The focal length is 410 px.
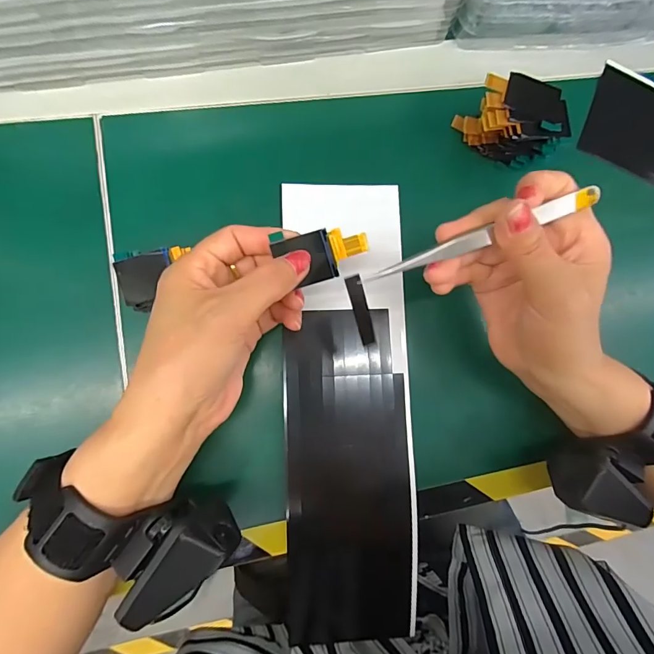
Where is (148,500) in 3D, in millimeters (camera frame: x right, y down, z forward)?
(-88, 85, 214)

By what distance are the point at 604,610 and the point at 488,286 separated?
0.19m

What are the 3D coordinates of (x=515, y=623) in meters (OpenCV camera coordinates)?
(0.121, 0.186, 0.265)

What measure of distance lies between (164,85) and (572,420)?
35.3 centimetres

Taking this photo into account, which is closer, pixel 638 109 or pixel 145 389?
pixel 145 389

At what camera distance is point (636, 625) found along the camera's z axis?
212 mm

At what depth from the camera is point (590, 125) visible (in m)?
0.57

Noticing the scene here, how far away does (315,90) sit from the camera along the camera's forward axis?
294mm

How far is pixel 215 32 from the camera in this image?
0.26 metres

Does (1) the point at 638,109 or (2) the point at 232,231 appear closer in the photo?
(2) the point at 232,231

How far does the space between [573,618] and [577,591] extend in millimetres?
14

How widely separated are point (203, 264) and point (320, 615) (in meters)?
0.26

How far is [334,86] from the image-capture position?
293 mm

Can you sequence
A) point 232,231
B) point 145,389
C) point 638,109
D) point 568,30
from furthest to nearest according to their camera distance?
point 638,109, point 568,30, point 232,231, point 145,389

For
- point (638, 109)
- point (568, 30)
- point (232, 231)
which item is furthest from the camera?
point (638, 109)

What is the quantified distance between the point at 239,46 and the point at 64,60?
111 mm

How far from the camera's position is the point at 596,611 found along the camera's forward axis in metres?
0.23

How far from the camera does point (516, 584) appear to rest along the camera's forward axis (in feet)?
0.93

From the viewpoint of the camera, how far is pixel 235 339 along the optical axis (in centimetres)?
19.6

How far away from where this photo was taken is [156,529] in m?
0.21

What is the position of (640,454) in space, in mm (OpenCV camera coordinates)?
(187, 75, 239)

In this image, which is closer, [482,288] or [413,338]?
[482,288]

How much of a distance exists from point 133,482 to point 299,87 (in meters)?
0.28
